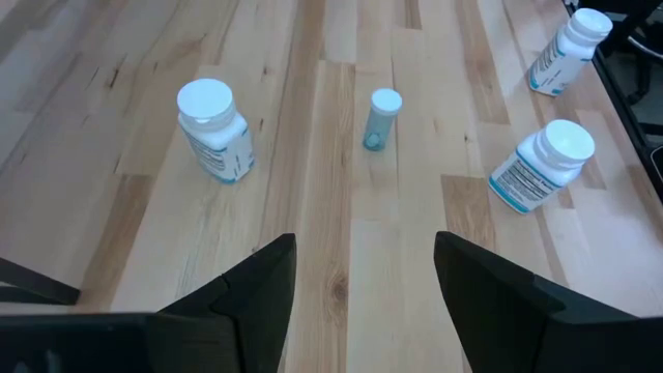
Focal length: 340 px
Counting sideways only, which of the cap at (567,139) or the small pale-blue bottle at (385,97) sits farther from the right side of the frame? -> the small pale-blue bottle
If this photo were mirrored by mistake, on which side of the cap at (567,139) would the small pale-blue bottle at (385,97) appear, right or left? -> right
